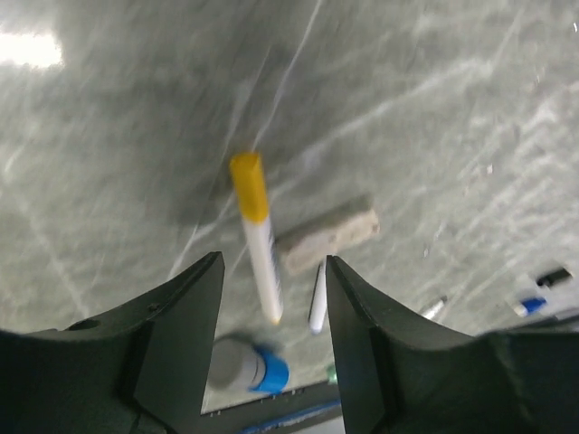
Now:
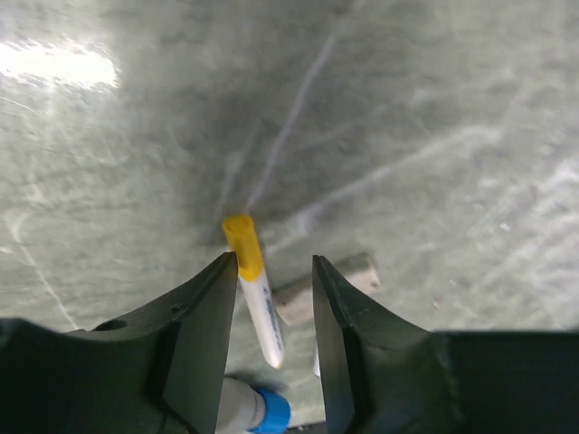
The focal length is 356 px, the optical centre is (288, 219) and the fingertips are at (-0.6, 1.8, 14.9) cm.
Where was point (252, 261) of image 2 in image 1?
[258, 203]
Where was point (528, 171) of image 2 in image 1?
[514, 110]
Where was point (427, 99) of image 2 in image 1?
[429, 28]
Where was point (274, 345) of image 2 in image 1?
[275, 299]
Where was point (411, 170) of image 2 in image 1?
[410, 106]
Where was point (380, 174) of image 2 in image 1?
[382, 110]
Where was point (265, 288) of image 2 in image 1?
[269, 234]
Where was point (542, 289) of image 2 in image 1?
[516, 235]
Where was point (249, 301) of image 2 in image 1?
[252, 248]
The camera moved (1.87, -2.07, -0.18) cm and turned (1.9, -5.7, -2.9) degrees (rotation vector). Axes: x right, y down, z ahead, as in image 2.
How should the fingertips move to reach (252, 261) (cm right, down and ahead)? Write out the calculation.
In image 1: (258, 203)
Lens distortion: small
Without the rotation = (258, 203) rotated by (-1.9, 5.7, 2.9) degrees = (294, 214)
Parallax in y = 214 - 261 = -47 px
Pixels from centre = 214 - 219 = -5 px
Depth = (focal length * move down - pixels from centre * move ahead) / parallax = (356 * (-2.07) - (-5) * (-0.18)) / (-47) = (-736.92 - 0.9) / (-47) = -737.82 / (-47) = 15.7 cm
Right of the camera = (x - centre x) * depth / focal length = (252 - 288) * 15.7 / 356 = -1.6 cm
Down from the camera = (y - centre y) * depth / focal length = (261 - 219) * 15.7 / 356 = 1.9 cm
Offset = (right, down, depth) - fingertips = (-1.6, 1.9, 15.7) - (-0.6, 1.8, 14.9) = (-1.0, 0.1, 0.8) cm
Is that point where the fingertips would close? yes
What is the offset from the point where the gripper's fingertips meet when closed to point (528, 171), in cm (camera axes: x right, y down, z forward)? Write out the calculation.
In image 1: (514, 110)
Lens distortion: small
Without the rotation = (514, 110) rotated by (-1.9, 5.7, 2.9) degrees = (570, 129)
Parallax in x = 570 - 528 = 42 px
Pixels from centre = 570 - 288 = 282 px
Depth = (focal length * move right - pixels from centre * move ahead) / parallax = (356 * 1.87 - 282 * (-0.18)) / 42 = (665.72 - (-50.76)) / 42 = 716.48 / 42 = 17.1 cm
Right of the camera: about 11.7 cm
Down from the camera: about -2.3 cm
Offset = (right, down, depth) - fingertips = (11.7, -2.3, 17.1) - (-0.6, 1.8, 14.9) = (12.3, -4.1, 2.2) cm
Is that point where the fingertips would close? no
